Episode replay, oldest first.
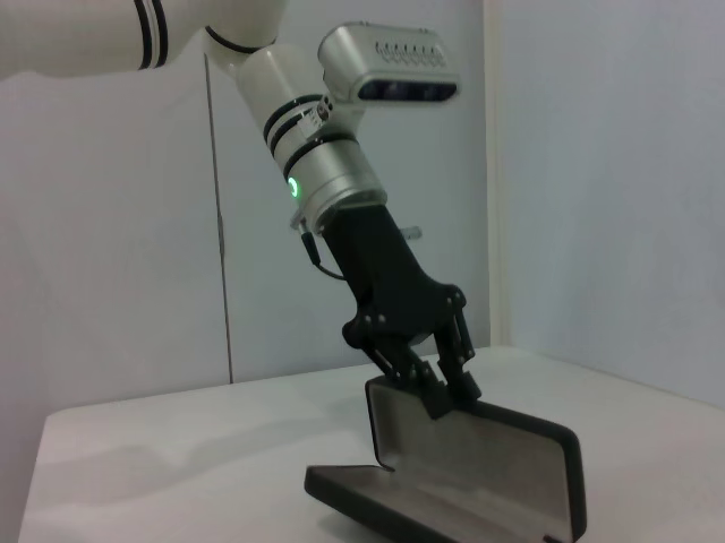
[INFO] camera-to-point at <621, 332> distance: 75 cm
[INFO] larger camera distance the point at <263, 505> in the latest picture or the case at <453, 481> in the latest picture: the point at <263, 505> in the latest picture
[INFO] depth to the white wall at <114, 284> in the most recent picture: 74 cm
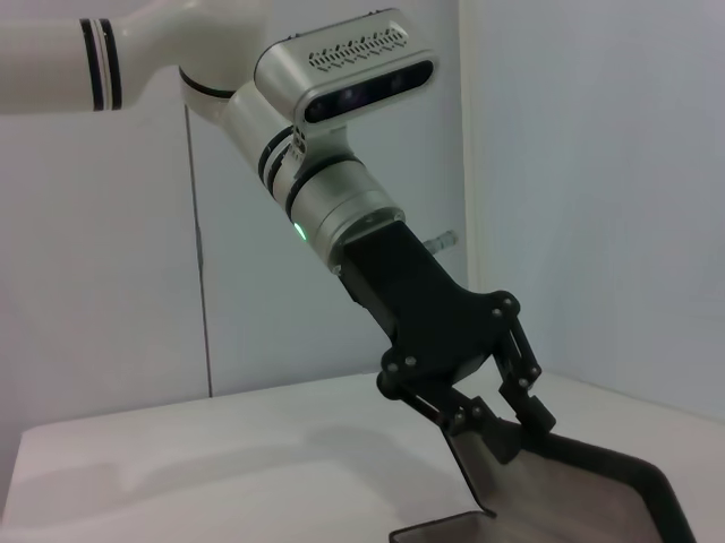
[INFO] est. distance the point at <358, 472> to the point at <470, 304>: 27 cm
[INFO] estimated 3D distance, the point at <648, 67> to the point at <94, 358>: 64 cm
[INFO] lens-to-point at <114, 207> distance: 73 cm
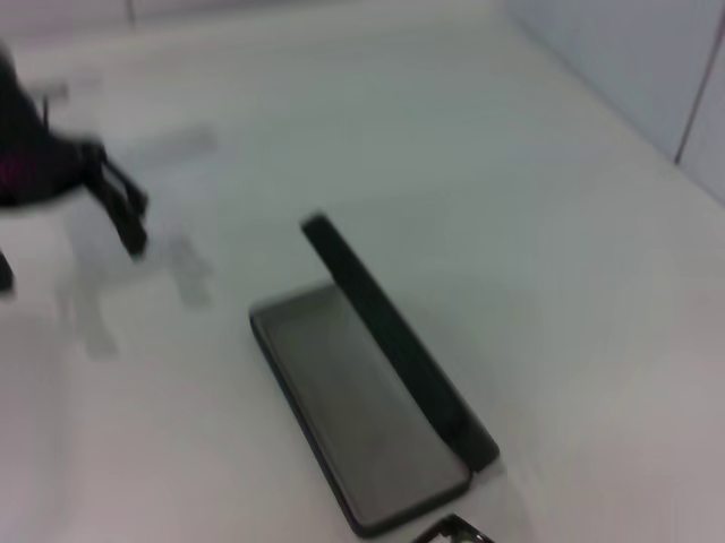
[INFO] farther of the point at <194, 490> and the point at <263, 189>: the point at <263, 189>
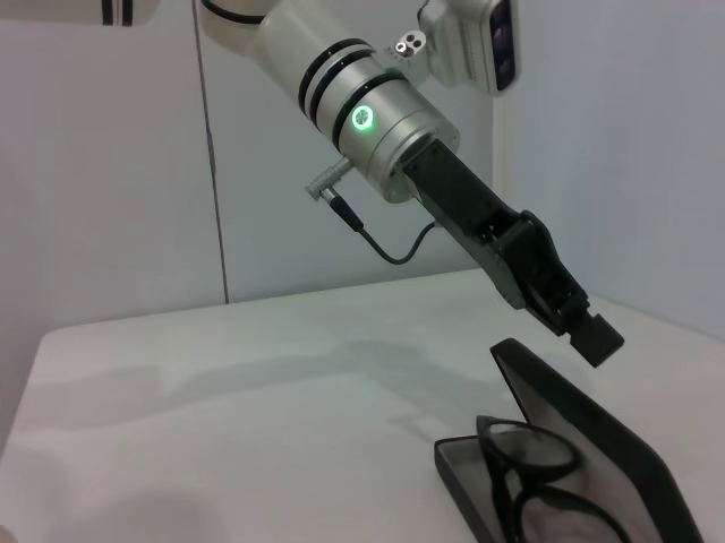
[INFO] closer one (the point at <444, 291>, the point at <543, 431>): the point at <543, 431>
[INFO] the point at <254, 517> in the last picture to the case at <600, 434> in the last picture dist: 21 cm
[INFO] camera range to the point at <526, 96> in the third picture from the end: 81 cm
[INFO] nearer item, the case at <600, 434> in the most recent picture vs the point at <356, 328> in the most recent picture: the case at <600, 434> in the most recent picture
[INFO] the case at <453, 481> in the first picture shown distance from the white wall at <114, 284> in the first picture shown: 47 cm
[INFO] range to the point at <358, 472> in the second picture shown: 58 cm
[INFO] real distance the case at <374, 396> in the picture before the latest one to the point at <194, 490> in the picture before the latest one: 11 cm
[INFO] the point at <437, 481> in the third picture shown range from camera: 36 cm
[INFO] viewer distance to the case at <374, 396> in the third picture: 39 cm
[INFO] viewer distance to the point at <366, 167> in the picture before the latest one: 55 cm
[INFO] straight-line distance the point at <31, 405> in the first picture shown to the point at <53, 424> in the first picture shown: 5 cm
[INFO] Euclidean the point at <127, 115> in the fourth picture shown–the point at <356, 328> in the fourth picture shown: 32 cm
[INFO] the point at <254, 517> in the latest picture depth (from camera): 41 cm
